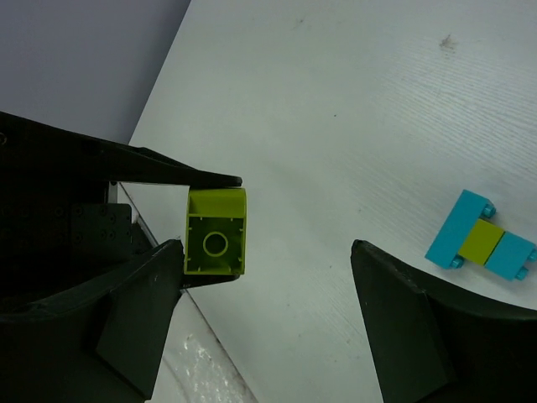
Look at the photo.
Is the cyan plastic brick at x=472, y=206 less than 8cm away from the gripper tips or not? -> No.
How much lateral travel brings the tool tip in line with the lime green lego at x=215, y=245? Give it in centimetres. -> 2.7 to the left
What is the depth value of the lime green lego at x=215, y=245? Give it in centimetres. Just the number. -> 17.7
